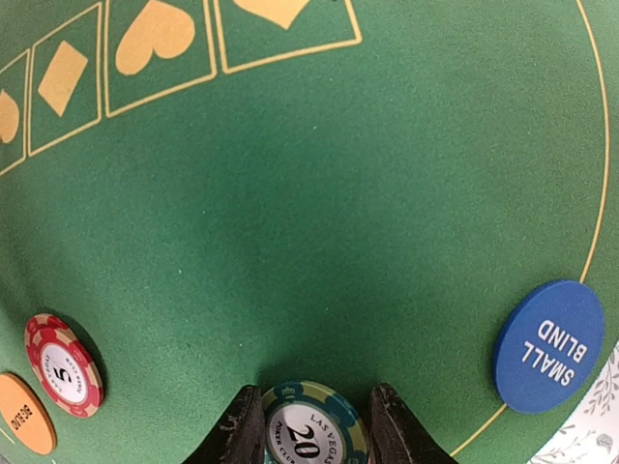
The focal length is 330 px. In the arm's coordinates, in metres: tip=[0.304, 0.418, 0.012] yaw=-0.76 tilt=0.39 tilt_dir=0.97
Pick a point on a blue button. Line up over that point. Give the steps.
Blue button: pixel (551, 340)
Where the gripper would land: (315, 398)
Gap right in the image ≈ 0.078 m
Gap up in the image ≈ 0.015 m
Image right, in the arm's axes = (cos(yaw), sin(yaw)) = (cos(-0.76), sin(-0.76)) = (0.725, -0.689)
Image up, in the arm's axes = (-sin(yaw), cos(yaw)) = (0.689, 0.725)
Move = gap right × image right + gap up × image up = 0.078 × (0.725, -0.689) + 0.015 × (0.689, 0.725) = (0.067, -0.043) m
New position = tip + move = (0.304, 0.418) + (0.067, -0.043) = (0.371, 0.375) m
Length of the move = √(0.067² + (-0.043)²) = 0.080 m
Lined up already (within 0.02 m)? 0.080 ≥ 0.02, so no
